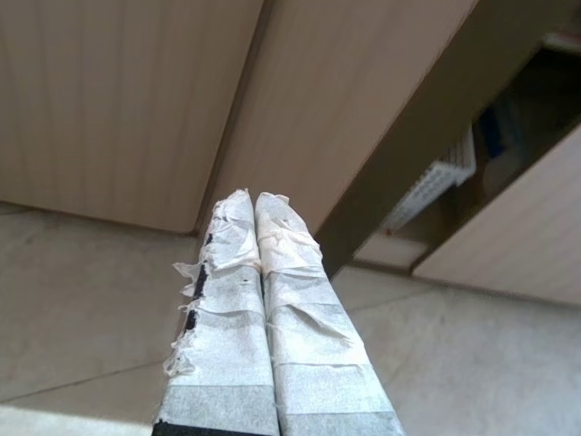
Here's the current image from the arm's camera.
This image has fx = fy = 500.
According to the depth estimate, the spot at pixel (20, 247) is 81.8 cm from the camera.
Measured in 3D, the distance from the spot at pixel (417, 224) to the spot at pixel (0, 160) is 74.9 cm.
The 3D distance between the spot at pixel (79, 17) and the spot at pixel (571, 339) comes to 109.3 cm.
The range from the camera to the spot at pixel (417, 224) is 100.0 cm.
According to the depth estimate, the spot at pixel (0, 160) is 71.5 cm from the camera.
